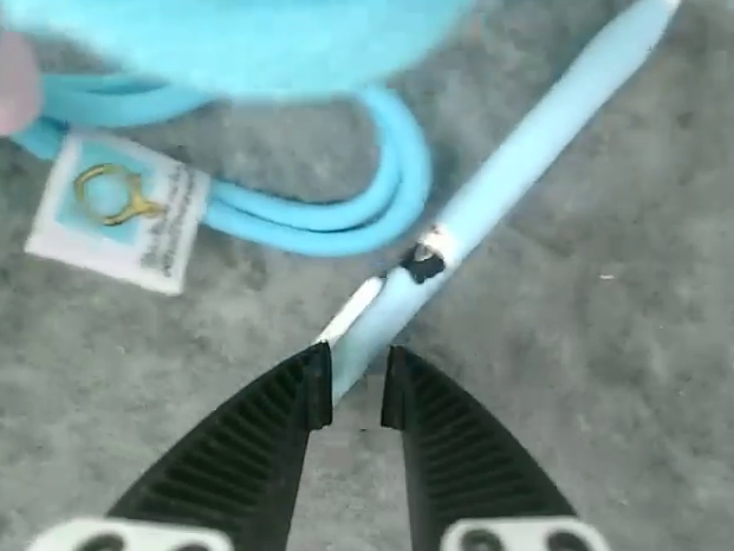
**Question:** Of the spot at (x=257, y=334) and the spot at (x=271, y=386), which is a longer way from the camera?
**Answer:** The spot at (x=257, y=334).

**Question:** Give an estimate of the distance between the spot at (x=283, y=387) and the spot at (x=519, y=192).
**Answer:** 6.9 centimetres.

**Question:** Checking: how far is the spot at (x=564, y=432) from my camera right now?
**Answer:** 13.7 centimetres.

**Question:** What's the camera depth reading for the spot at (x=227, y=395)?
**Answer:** 13.8 centimetres.

